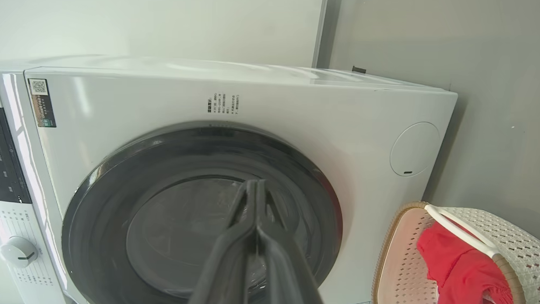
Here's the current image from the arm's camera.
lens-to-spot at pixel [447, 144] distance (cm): 54.1
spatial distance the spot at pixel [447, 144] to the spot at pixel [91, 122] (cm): 63.8
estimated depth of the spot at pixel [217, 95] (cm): 41.4
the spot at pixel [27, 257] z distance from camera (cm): 44.3
